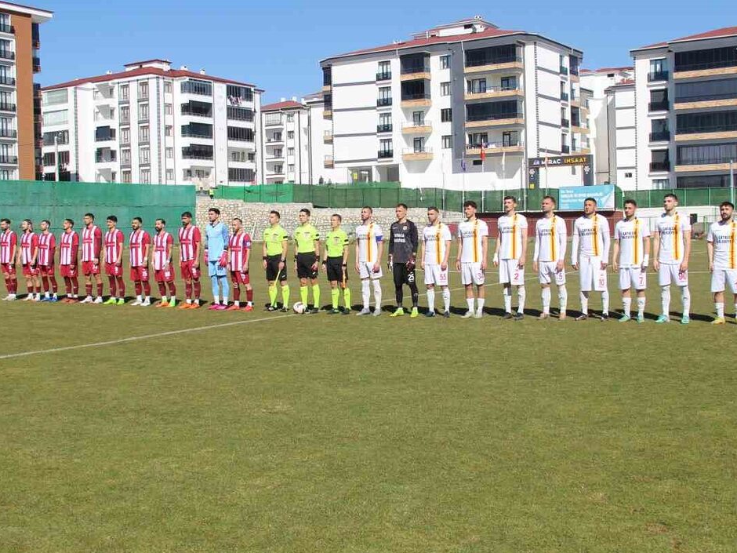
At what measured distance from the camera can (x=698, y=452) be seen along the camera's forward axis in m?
6.98

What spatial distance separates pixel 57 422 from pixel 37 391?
168cm

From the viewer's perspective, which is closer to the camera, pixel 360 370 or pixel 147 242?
pixel 360 370

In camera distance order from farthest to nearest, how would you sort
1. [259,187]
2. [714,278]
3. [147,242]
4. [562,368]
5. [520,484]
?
[259,187], [147,242], [714,278], [562,368], [520,484]

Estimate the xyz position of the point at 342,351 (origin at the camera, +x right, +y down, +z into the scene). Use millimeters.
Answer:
(-354, 1012, 12645)

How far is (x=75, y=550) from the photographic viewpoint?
5129 mm

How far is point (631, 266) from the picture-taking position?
52.7 feet

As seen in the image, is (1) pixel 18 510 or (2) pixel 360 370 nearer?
(1) pixel 18 510

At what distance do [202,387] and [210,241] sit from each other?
10.1 metres

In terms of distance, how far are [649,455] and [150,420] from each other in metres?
4.27

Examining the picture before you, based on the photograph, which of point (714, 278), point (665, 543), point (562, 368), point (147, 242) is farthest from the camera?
point (147, 242)

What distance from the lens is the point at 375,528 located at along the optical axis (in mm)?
5415

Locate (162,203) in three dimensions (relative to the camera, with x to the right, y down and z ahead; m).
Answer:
(-13.26, -4.70, 60.50)

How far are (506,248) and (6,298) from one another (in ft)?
39.6

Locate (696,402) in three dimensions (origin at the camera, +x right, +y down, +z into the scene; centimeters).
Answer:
(306, 118, 882)

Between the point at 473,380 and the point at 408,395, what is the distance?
1126 mm

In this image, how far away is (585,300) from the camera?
1652cm

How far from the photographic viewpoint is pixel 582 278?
16.7 metres

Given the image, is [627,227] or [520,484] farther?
[627,227]

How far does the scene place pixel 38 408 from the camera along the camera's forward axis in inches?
355

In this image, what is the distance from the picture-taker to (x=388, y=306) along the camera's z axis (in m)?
19.6

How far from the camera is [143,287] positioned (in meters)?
21.0

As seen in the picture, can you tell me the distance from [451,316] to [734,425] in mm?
9653
